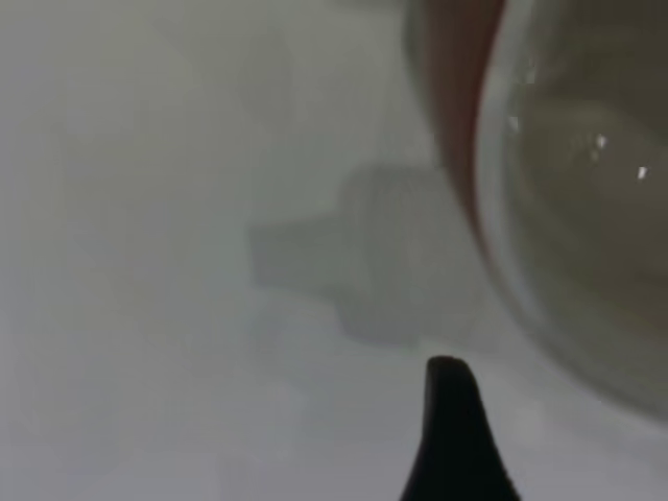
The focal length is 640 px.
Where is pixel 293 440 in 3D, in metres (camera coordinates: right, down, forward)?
(-0.017, 0.066, 0.232)

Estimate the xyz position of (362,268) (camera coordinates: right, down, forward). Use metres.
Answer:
(0.007, 0.003, 0.195)

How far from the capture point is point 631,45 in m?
0.16

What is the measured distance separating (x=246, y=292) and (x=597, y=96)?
0.12 m

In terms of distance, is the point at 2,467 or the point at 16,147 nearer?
the point at 16,147

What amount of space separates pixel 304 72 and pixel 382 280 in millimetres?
66

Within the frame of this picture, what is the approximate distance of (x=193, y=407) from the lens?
23.3cm

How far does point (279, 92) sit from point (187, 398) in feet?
0.39

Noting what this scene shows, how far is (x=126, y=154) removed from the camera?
19.0cm

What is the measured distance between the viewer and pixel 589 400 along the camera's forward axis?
20.4cm

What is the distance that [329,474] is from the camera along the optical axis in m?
0.24

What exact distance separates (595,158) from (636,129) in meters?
0.01

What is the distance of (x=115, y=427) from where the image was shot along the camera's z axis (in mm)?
243

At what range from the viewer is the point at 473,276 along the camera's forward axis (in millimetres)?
190

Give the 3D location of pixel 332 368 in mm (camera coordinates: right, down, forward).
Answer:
(-3, 37, 214)

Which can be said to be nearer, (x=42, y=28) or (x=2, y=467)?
(x=42, y=28)

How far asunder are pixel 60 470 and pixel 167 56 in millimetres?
176

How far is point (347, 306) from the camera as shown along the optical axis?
0.20 metres

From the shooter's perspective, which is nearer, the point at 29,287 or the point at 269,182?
the point at 269,182

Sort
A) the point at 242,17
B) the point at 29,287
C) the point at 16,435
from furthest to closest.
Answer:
the point at 16,435
the point at 29,287
the point at 242,17

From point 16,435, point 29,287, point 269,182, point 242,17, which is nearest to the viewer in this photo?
point 242,17

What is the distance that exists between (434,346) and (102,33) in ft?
0.44

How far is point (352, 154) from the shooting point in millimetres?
178
